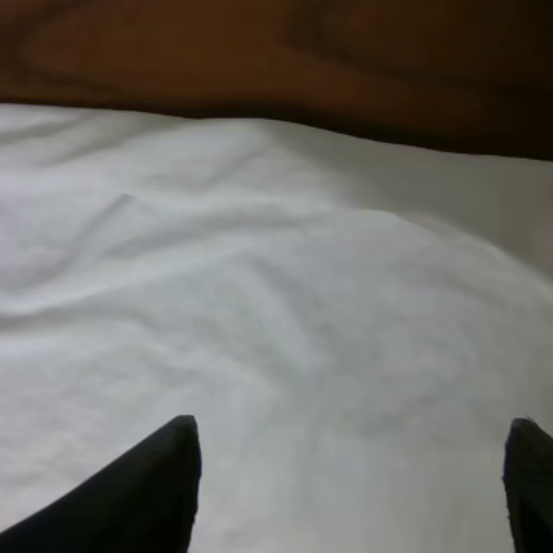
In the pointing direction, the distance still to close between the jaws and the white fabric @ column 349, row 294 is 0.100m.
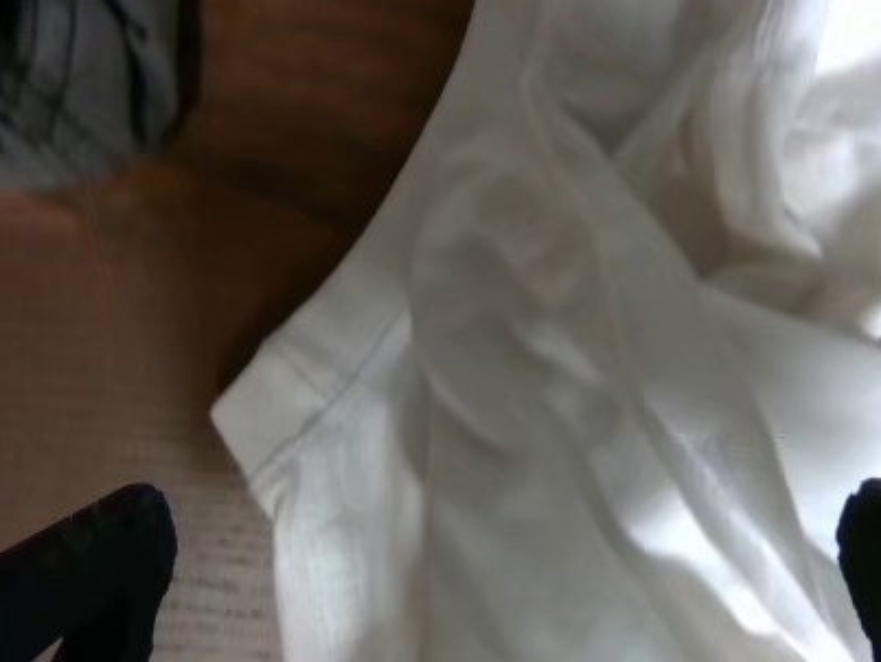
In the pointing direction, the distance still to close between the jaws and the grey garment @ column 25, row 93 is 0.062m.
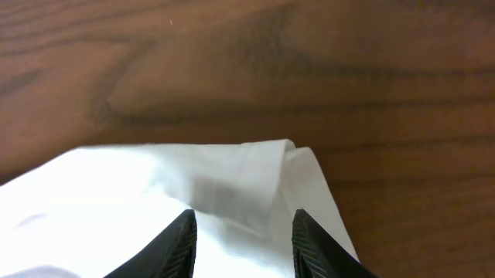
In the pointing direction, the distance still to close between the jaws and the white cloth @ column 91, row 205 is 0.031m.
